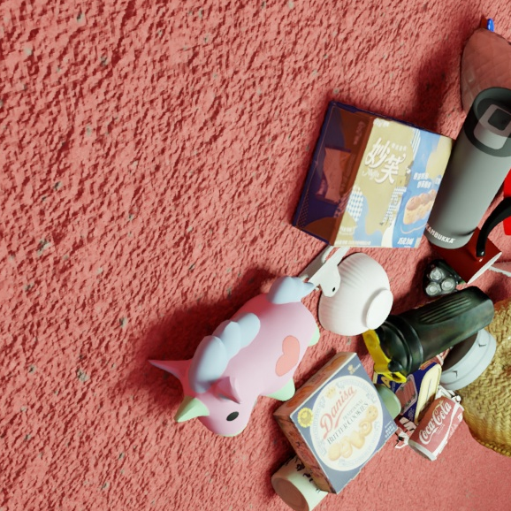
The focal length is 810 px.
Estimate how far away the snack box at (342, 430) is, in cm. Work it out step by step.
Edges: (309, 377), (365, 466)
Physical span parallel to the image plane ≈ 14.8 cm
Apparent span = √((365 - 309)² + (466 - 377)²) = 105 px
Depth = focal length · physical span / apparent span = 810 · 14.8 / 105 = 114.2 cm
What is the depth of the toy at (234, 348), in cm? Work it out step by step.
Edges: (175, 420), (318, 327)
Physical span parallel to the image plane ≈ 19.1 cm
Apparent span = √((318 - 175)² + (420 - 327)²) = 171 px
Depth = focal length · physical span / apparent span = 810 · 19.1 / 171 = 90.5 cm
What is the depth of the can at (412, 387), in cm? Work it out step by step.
Edges: (392, 391), (440, 364)
Physical span parallel to the image plane ≈ 8.9 cm
Apparent span = √((440 - 392)² + (391 - 364)²) = 55 px
Depth = focal length · physical span / apparent span = 810 · 8.9 / 55 = 131.1 cm
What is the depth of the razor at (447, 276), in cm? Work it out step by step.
Edges: (423, 283), (466, 283)
Physical span parallel to the image plane ≈ 7.0 cm
Apparent span = 466 - 423 = 43 px
Depth = focal length · physical span / apparent span = 810 · 7.0 / 43 = 131.9 cm
